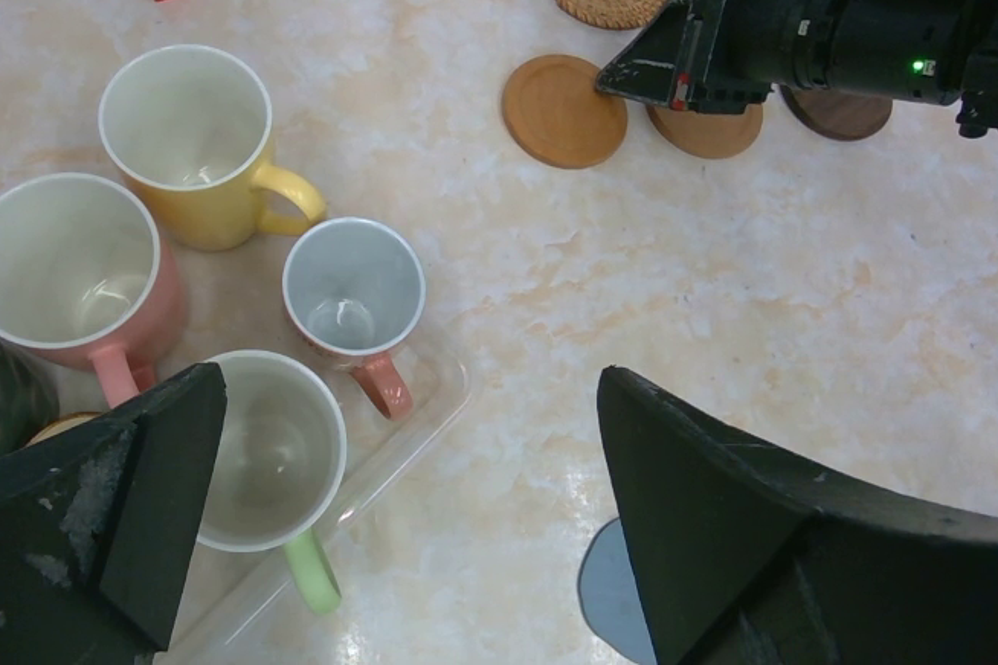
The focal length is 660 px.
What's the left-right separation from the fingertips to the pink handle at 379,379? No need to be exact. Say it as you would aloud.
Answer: left: thirteen millimetres
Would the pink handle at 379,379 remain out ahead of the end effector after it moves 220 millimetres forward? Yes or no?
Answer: no
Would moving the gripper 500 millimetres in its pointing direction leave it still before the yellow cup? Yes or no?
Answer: no
